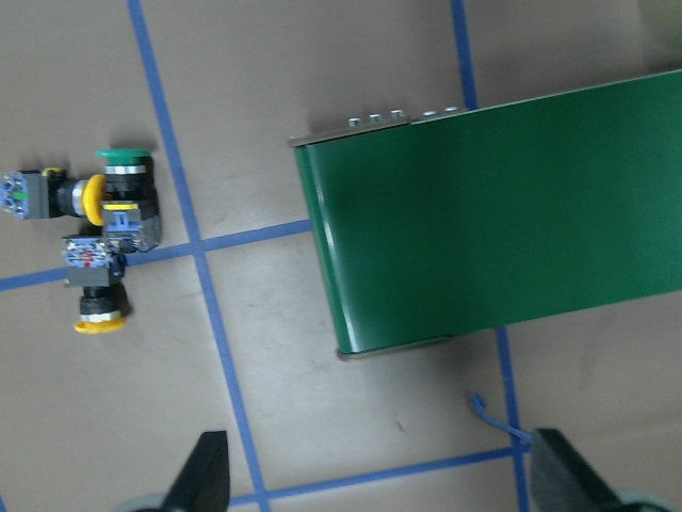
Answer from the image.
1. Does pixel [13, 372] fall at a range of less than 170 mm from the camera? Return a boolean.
False
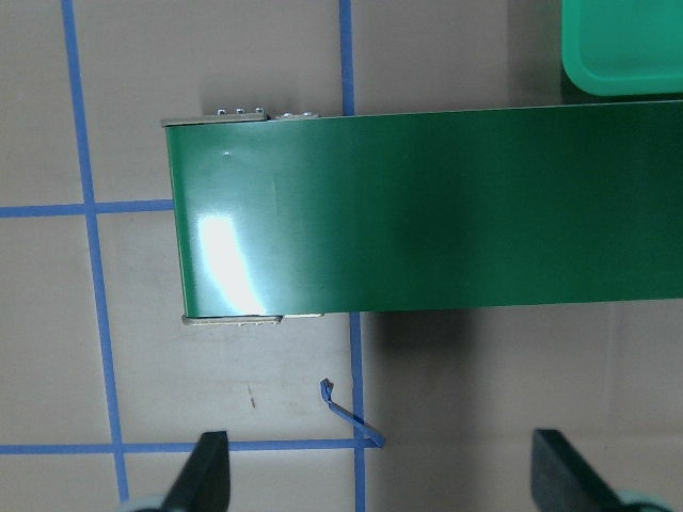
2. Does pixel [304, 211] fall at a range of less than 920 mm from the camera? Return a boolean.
True
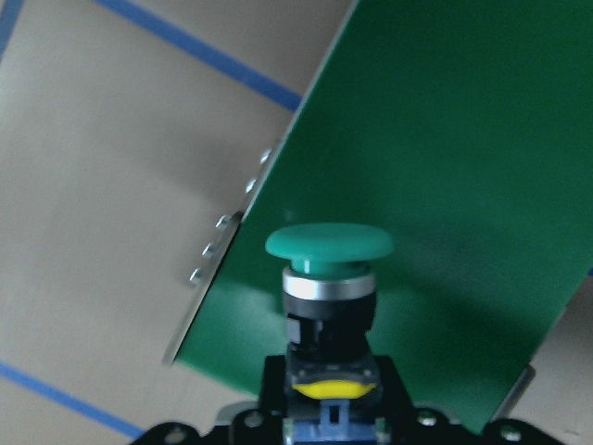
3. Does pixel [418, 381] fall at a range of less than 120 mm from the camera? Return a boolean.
False
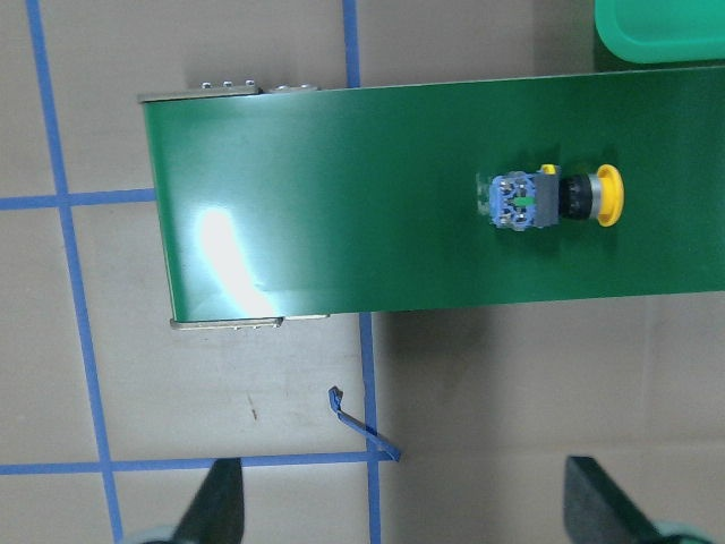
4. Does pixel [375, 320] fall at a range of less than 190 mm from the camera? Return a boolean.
False
